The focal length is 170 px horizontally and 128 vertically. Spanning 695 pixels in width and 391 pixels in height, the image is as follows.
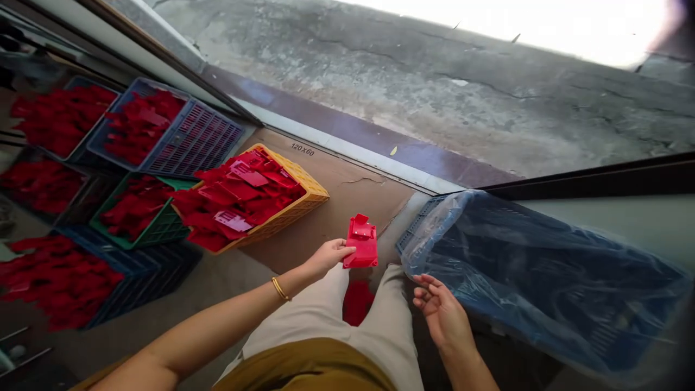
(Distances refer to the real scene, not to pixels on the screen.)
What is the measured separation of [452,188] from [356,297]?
1.180 metres

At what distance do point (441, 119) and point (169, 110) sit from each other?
1.785 meters

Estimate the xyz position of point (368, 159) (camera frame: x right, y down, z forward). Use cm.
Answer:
(14.0, -33.6, 123.1)

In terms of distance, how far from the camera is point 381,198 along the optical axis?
1183 millimetres

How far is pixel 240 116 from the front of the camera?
4.274ft

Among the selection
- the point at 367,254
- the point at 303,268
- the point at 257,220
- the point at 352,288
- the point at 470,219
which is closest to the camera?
the point at 303,268

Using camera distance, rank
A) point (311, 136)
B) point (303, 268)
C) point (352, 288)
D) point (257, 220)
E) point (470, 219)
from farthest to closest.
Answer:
point (311, 136) → point (352, 288) → point (470, 219) → point (257, 220) → point (303, 268)

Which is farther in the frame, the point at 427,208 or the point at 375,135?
the point at 375,135

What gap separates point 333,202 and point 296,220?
31.7 cm

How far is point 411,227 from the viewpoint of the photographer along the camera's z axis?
1012mm

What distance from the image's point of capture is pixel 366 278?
3.826 ft

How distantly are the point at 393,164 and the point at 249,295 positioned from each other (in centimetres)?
115.7

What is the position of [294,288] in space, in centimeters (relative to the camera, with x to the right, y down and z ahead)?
(-9.7, 21.6, 29.4)

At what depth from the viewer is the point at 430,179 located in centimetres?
120.4

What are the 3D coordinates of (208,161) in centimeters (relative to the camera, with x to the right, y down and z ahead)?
(-110.6, -34.4, 131.9)

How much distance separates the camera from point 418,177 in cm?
118.2

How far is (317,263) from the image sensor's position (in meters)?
0.316

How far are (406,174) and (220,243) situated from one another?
1.211m

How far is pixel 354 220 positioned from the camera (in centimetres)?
47.4

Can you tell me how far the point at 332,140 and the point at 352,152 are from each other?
20.4 centimetres

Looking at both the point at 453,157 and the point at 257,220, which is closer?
the point at 257,220

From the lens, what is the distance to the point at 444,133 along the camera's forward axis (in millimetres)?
1260

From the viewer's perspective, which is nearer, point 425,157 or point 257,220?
point 257,220
